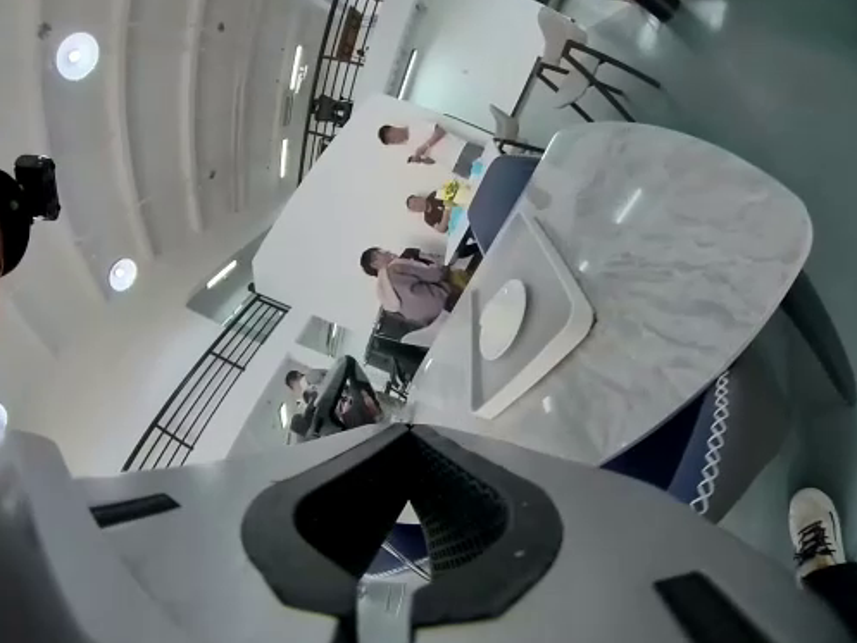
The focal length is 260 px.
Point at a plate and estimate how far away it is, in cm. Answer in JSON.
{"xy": [504, 319], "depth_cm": 45.7}
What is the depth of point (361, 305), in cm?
418.8
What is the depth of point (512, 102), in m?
3.746
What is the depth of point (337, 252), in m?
3.696
